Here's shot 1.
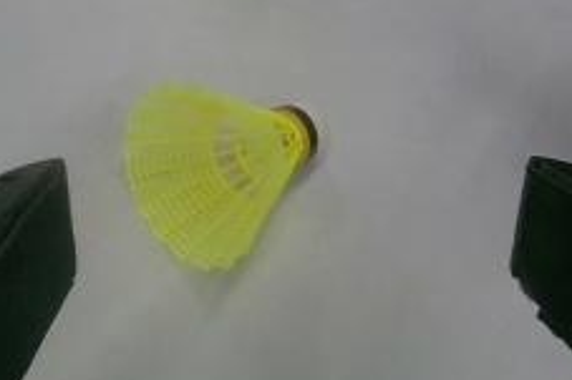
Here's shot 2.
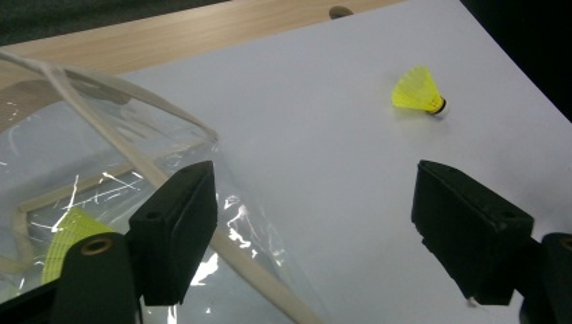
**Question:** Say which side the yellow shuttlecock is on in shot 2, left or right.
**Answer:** right

